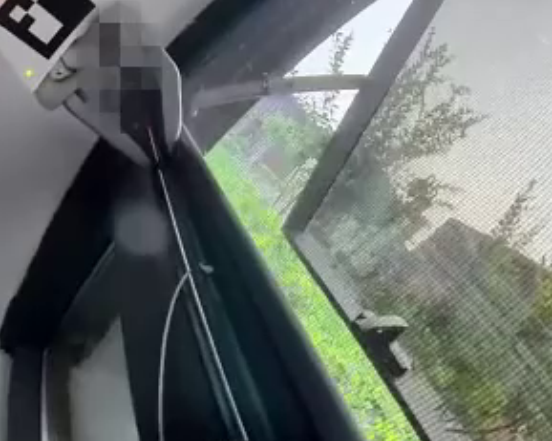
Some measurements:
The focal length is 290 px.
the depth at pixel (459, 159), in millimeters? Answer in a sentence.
Pixel (459, 159) sits 411 millimeters from the camera.
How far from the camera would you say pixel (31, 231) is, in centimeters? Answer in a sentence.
The range from the camera to pixel (31, 231) is 44.5 centimeters.
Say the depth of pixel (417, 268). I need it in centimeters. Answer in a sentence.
The range from the camera to pixel (417, 268) is 42.9 centimeters.
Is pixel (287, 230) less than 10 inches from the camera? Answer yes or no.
No
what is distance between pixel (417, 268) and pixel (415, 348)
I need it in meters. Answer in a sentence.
As the crow flies, pixel (417, 268) to pixel (415, 348) is 0.125 meters.
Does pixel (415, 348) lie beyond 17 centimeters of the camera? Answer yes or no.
Yes
